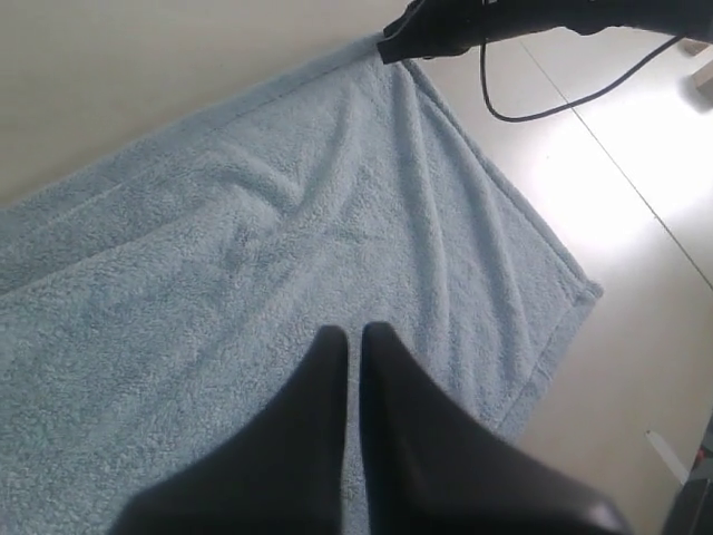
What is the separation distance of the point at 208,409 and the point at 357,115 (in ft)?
0.981

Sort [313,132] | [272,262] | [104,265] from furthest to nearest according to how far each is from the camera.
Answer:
1. [313,132]
2. [272,262]
3. [104,265]

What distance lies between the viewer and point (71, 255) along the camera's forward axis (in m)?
0.315

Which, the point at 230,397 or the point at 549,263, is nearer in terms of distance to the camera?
the point at 230,397

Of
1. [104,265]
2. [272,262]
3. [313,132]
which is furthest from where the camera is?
[313,132]

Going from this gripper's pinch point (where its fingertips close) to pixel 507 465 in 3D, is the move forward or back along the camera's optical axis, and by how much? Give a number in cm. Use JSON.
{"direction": "back", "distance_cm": 5.5}

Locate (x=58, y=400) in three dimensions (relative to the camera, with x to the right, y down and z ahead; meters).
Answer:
(-0.150, 0.080, 0.280)

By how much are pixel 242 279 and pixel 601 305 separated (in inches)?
14.75

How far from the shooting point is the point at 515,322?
478 millimetres

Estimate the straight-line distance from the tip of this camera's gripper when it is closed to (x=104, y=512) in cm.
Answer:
21.6

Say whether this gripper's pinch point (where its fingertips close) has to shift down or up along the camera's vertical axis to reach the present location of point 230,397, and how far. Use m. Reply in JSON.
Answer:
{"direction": "down", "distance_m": 0.060}

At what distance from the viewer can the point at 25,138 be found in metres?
0.340

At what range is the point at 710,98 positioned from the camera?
3.377ft

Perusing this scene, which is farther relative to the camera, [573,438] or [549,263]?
[549,263]

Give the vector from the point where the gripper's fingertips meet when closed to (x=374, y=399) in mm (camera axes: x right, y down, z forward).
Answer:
(2, -6, -30)

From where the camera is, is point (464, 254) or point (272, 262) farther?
point (464, 254)

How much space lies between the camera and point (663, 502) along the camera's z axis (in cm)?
46.6

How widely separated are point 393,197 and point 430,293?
0.301ft

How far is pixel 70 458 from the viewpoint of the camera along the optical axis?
27.1 cm

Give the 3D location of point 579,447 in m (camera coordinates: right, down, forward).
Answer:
(0.182, 0.166, 0.448)

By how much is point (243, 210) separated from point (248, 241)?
0.025m

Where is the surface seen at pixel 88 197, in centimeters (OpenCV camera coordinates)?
(-16.4, -2.8, 34.0)

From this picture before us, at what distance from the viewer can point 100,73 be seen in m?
0.391

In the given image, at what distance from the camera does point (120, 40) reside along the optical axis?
1.361 feet

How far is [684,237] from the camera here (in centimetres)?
71.3

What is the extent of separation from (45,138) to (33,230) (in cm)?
6.8

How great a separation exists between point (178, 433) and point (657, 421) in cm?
43.4
